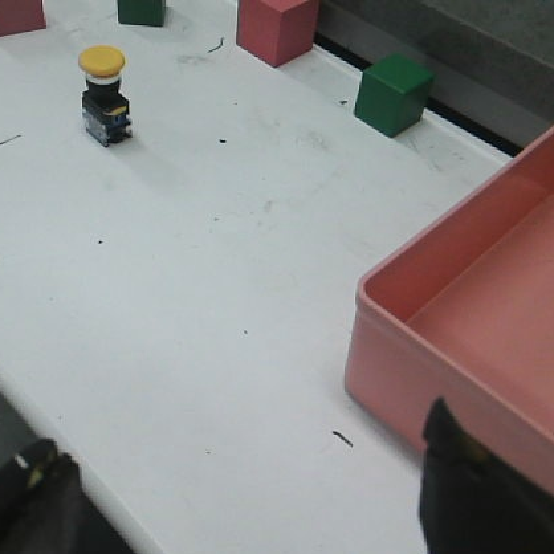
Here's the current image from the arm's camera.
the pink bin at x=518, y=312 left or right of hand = right
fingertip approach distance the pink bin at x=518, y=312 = 36.2 cm
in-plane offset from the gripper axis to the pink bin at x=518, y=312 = right: 20.8 cm / down: 10.9 cm
